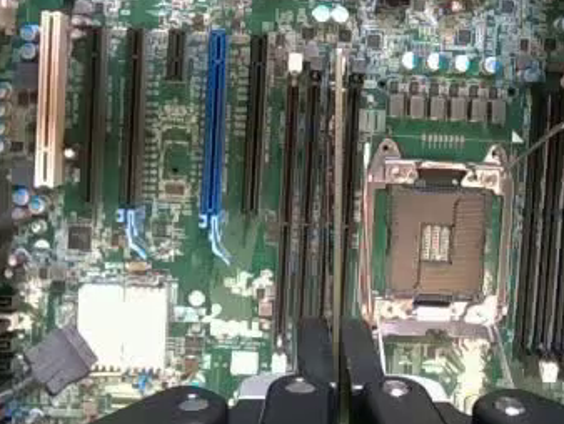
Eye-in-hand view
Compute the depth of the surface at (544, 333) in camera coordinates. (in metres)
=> 0.347
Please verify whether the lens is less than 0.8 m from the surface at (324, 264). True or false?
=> true
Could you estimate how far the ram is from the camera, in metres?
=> 0.329
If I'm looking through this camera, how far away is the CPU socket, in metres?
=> 0.339
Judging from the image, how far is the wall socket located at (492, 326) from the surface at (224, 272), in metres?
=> no wall socket in this image
